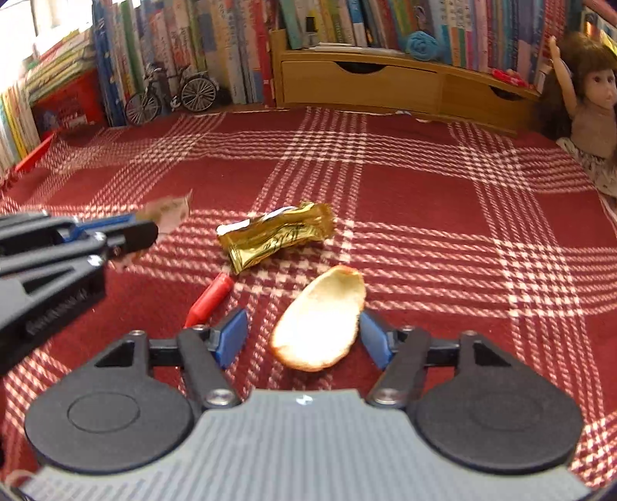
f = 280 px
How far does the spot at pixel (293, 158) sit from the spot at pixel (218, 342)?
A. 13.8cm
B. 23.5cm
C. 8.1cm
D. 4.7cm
B
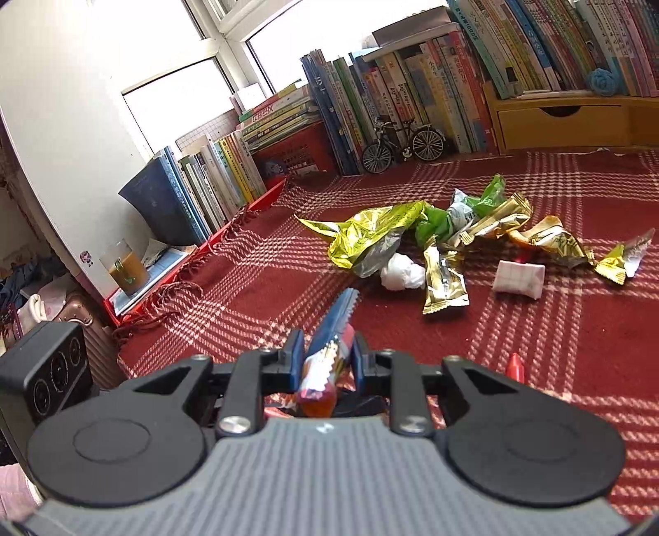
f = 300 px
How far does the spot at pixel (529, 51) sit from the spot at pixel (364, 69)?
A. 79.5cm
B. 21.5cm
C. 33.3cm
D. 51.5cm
C
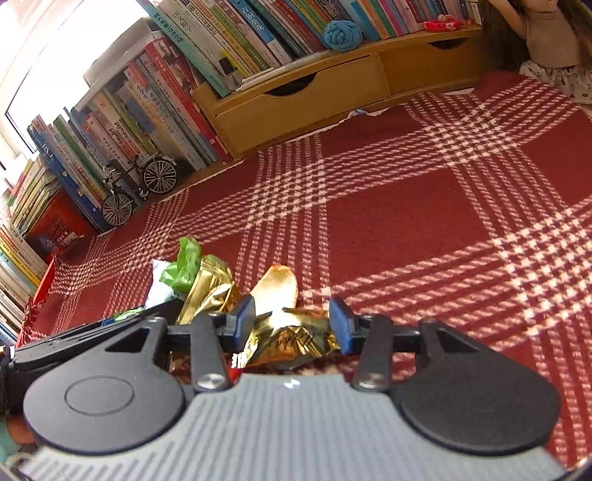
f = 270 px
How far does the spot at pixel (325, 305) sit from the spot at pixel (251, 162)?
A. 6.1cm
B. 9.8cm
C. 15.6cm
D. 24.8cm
D
